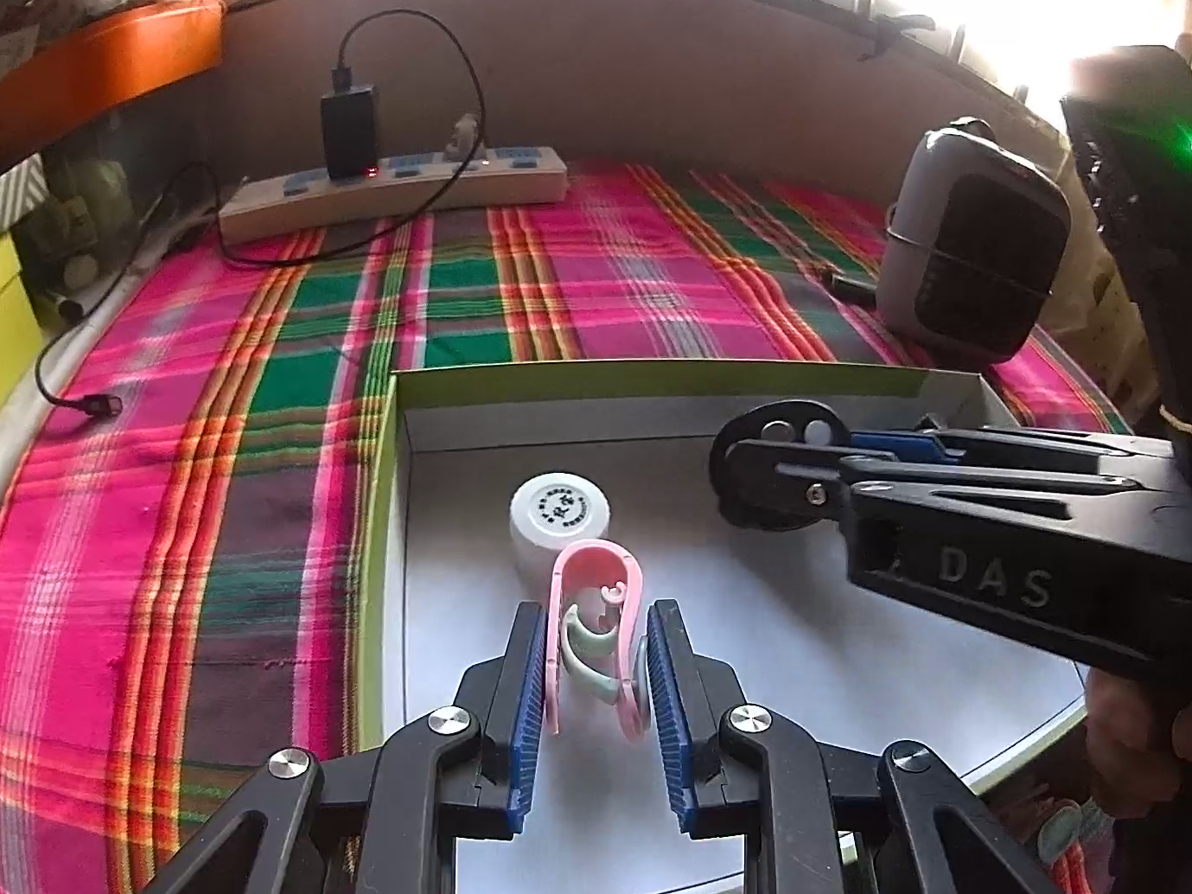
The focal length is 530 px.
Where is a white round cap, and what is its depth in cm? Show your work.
Position in the image: (560, 510)
Opposite edges: (517, 561), (589, 481)
Span in the image = √((589 − 517)² + (561 − 481)²) = 108 px
Physical span ≈ 3.0 cm
Depth = focal length × physical span / span in the image = 530 × 3.0 / 108 = 14.7 cm
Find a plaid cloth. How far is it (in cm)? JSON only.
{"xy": [251, 448], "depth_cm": 17.1}
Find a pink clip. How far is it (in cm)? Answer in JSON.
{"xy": [597, 629], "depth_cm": 12.9}
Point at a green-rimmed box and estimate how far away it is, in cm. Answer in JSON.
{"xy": [649, 374], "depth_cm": 16.8}
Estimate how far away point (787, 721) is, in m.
0.077
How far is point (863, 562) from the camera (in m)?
0.076
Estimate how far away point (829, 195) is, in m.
0.473
